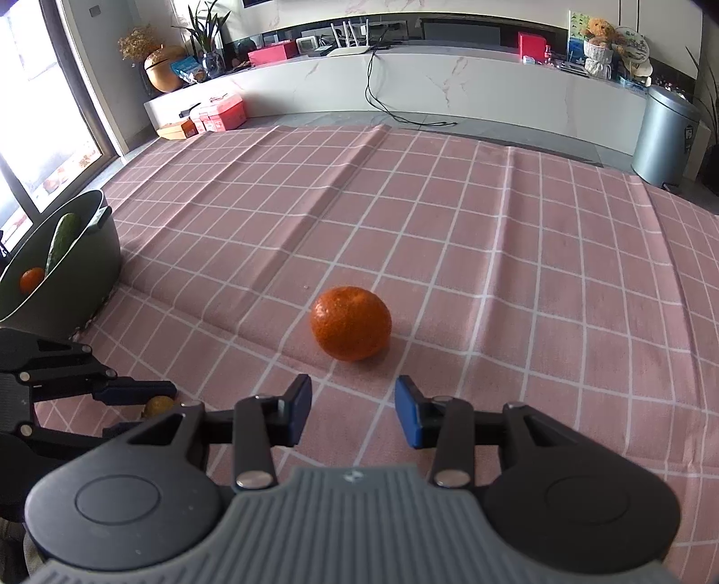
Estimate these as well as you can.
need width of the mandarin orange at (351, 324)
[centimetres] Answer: About 4.6 centimetres across.
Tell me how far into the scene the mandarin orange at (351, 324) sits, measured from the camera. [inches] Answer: It's about 7.1 inches away.
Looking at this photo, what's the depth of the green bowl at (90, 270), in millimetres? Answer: 247 millimetres, roughly.
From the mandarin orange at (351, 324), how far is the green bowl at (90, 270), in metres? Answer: Roughly 0.261 metres in a straight line.
